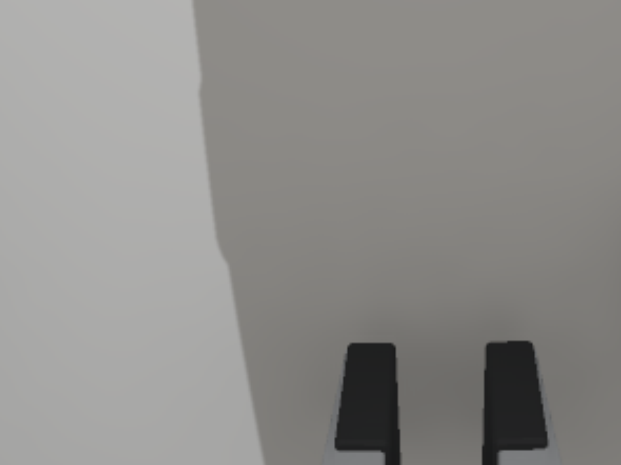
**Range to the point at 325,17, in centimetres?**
10.5 cm

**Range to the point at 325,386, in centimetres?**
13.3 cm

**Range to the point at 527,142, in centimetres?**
11.0 cm

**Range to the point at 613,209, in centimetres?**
11.3 cm

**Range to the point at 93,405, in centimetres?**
14.2 cm

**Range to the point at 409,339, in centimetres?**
12.7 cm

